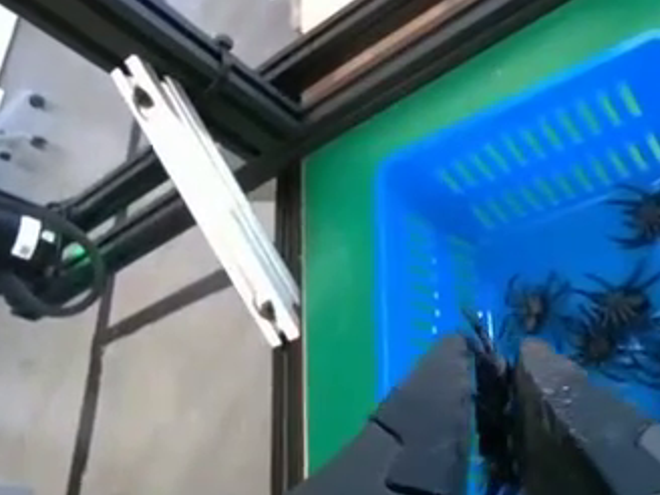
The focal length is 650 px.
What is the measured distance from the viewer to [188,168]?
1.080 feet

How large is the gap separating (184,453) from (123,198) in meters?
1.273

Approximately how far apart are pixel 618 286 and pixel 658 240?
0.021 meters

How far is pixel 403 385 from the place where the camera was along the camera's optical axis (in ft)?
0.278

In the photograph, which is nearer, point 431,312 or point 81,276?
point 431,312

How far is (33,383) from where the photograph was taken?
7.812 feet

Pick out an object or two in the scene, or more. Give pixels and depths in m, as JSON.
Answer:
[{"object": "black plastic spider", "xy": [496, 397], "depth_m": 0.095}, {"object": "blue plastic tray", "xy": [606, 286], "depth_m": 0.218}]

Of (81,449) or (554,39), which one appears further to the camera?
(81,449)

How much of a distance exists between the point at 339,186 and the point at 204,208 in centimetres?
6.9

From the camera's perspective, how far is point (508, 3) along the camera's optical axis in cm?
29.6

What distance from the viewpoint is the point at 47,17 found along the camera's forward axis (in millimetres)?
305

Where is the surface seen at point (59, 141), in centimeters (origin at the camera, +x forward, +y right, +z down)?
(322.4, -120.4, -47.6)

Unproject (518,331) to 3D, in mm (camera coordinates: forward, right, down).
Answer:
(234, 69, 31)

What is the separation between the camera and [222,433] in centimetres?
156.5

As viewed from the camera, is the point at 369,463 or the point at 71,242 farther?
the point at 71,242

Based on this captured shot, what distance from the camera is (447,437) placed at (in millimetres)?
70

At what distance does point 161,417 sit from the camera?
1.764 m

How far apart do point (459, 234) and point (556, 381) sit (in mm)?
172
